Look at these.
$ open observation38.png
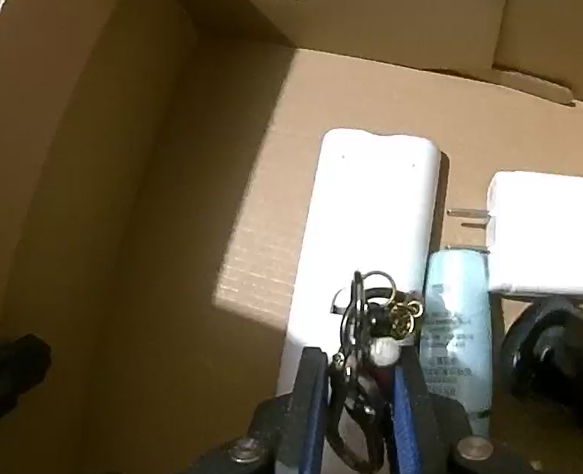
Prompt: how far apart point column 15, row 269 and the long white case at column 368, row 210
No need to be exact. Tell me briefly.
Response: It's about 13 centimeters.

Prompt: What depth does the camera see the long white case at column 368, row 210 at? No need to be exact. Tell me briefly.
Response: The depth is 16 centimeters.

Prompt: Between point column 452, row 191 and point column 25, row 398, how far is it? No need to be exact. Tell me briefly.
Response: It's about 19 centimeters.

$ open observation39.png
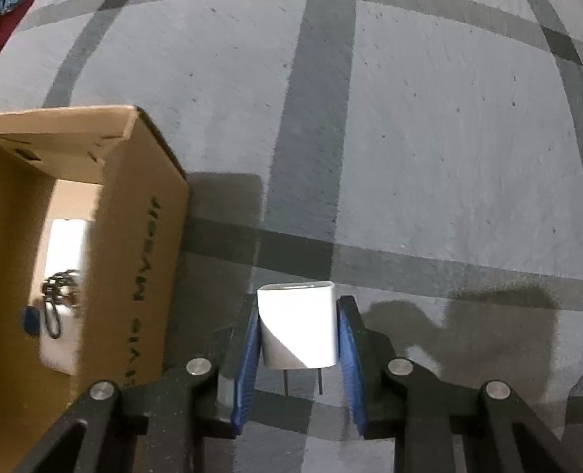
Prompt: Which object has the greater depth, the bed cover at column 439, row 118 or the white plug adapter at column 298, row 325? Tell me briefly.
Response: The bed cover is more distant.

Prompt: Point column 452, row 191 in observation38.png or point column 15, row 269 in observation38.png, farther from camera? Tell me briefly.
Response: The farther one is point column 452, row 191 in observation38.png.

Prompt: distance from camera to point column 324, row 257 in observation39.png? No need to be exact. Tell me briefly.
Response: 23 centimeters, roughly.

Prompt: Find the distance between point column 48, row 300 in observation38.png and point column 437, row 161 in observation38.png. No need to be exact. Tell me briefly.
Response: Somewhere around 16 centimeters.

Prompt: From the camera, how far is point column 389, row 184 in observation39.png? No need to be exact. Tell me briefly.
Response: About 24 centimeters.

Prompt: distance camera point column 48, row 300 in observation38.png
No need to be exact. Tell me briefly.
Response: I'd say 16 centimeters.

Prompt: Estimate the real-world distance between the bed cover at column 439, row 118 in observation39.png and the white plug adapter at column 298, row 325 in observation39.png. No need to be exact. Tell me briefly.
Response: Roughly 23 centimeters.

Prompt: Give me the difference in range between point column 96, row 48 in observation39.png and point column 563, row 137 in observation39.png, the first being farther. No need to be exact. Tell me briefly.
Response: Something like 6 centimeters.

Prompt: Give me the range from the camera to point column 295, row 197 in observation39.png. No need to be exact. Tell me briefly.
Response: 24 centimeters or so.

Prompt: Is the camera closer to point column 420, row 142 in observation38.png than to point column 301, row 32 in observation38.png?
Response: yep

